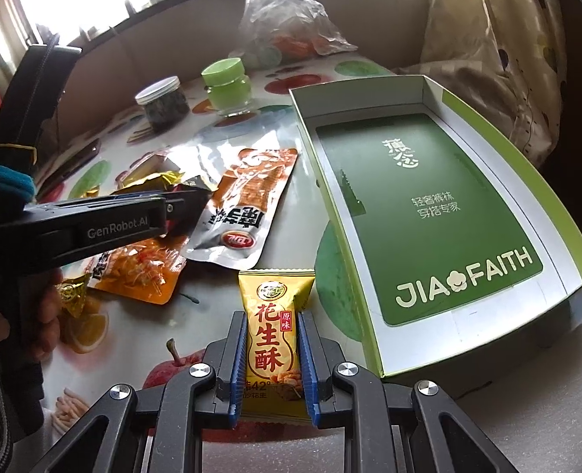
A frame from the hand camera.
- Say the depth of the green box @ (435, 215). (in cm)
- Close to 15.1 centimeters.
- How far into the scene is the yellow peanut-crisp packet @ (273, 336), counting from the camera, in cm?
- The depth is 10.5 centimeters.
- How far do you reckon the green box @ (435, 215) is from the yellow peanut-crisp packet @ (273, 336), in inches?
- Roughly 4.8 inches.
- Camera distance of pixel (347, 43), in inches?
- Depth: 13.8 inches.
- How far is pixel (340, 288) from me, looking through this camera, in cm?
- The camera is 13.7 centimeters from pixel (340, 288).
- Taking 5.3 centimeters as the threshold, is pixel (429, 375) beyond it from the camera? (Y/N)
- Y
